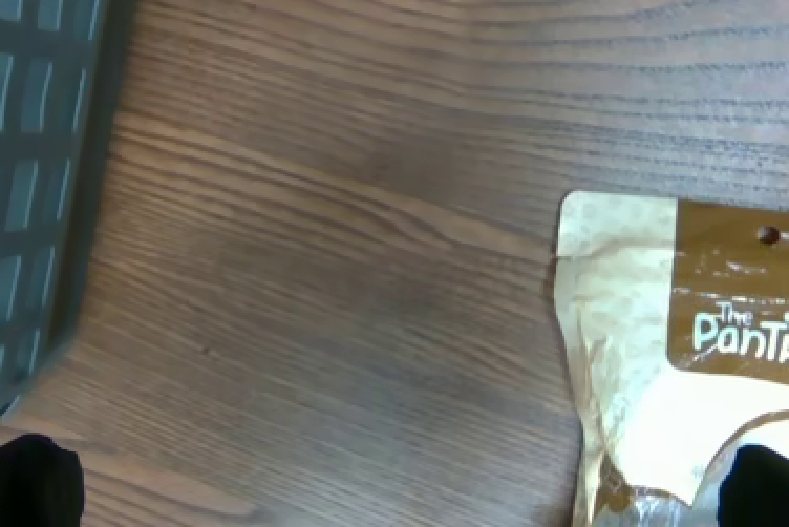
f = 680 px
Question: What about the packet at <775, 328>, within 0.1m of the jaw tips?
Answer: No

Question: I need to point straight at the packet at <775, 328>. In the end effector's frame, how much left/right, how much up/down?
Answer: Right 0.139m and down 0.067m

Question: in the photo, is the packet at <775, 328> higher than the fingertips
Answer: Yes

